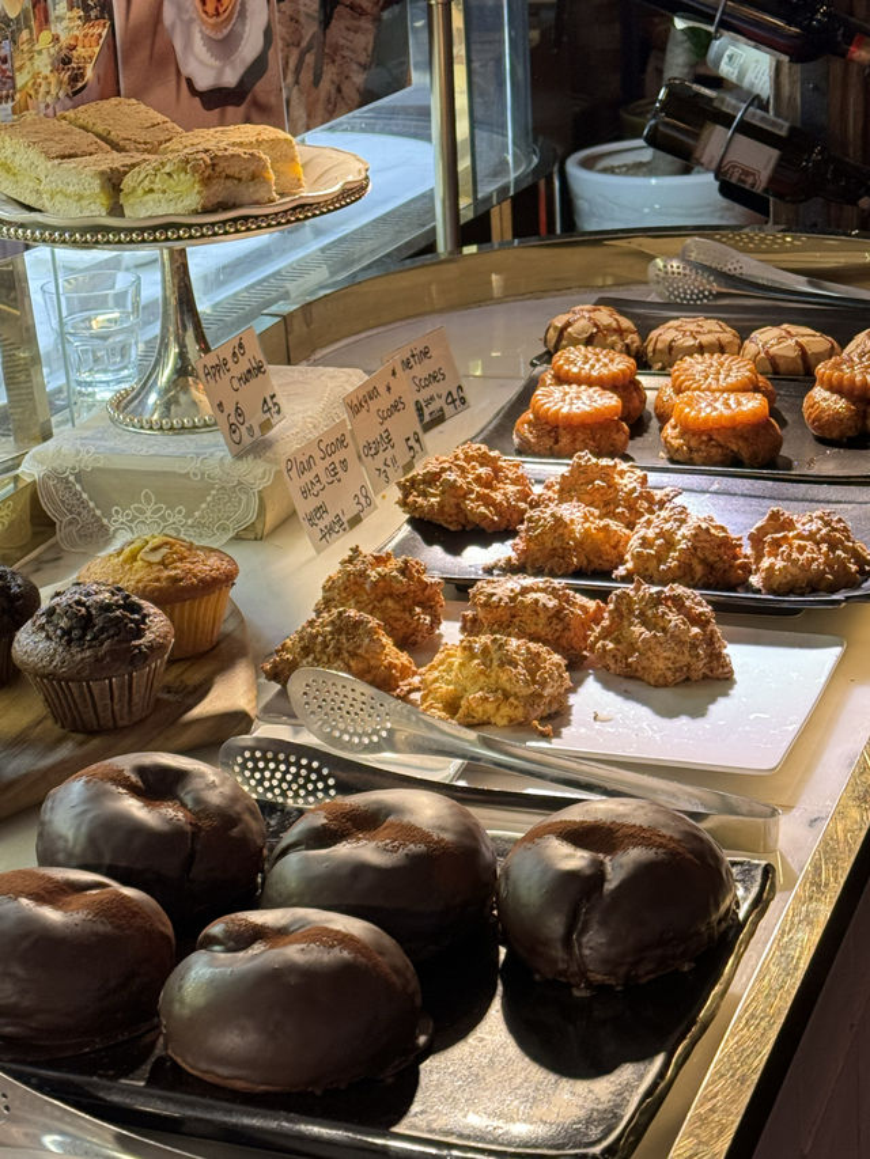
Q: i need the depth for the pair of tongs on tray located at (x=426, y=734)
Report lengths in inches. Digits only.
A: 40.8
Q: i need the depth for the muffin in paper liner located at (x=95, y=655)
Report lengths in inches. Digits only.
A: 40.6
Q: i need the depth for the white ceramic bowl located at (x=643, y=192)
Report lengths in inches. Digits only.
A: 93.0
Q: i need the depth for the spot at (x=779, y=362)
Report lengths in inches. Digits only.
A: 59.6
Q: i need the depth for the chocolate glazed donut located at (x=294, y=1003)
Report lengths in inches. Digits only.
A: 31.5
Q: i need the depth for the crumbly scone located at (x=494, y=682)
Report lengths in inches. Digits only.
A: 42.1
